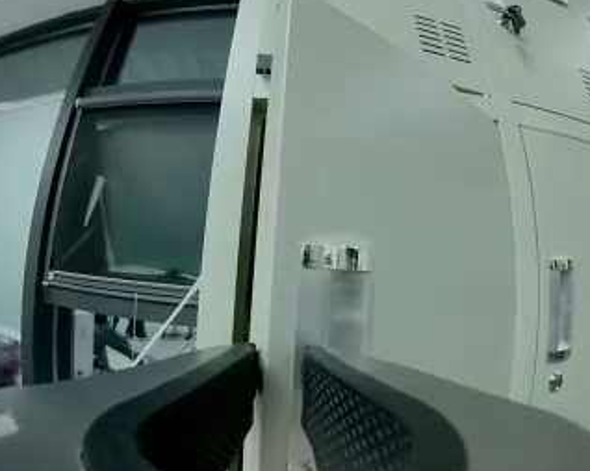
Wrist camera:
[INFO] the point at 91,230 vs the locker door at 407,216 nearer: The locker door at 407,216
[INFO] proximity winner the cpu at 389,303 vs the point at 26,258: No cpu in this image
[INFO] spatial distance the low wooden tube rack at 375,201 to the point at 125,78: Not in frame
